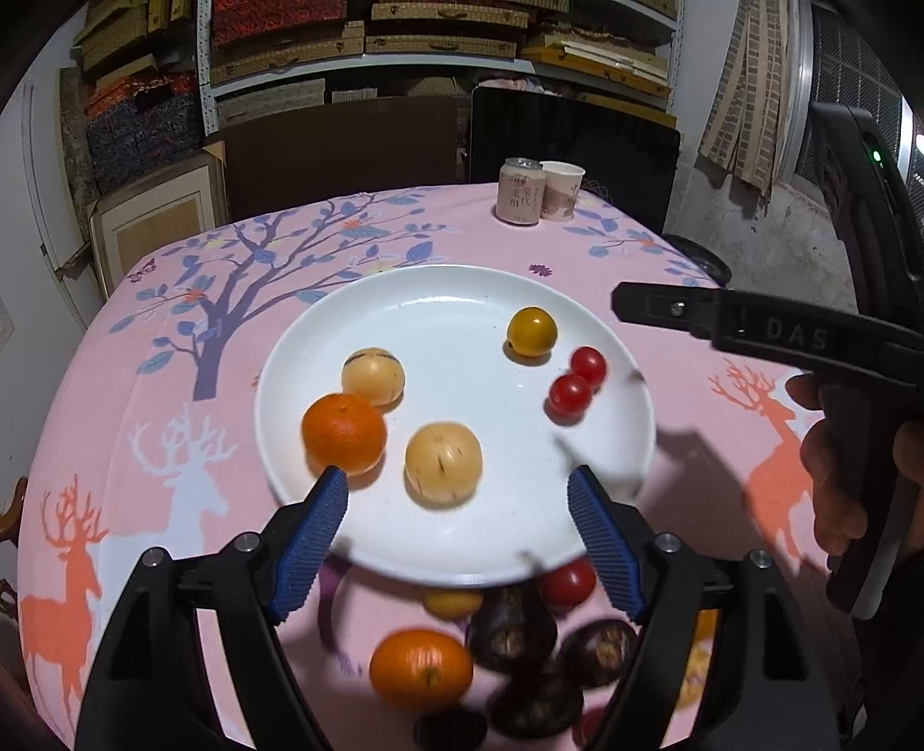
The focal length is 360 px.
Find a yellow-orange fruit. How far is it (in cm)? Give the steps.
Pixel: (533, 330)
Opposite edges: (507, 332), (557, 332)
Size in the image = 557 - 507 = 50 px
Actual size ≈ 3.7 cm
Depth = focal length * actual size / size in the image = 360 * 3.7 / 50 = 26.6 cm
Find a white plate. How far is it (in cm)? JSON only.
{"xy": [438, 294], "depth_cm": 30.3}
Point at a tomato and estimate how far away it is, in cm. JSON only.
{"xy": [569, 583], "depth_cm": 14.5}
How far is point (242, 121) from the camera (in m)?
0.817
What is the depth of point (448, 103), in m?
0.963
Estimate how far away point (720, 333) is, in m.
0.095
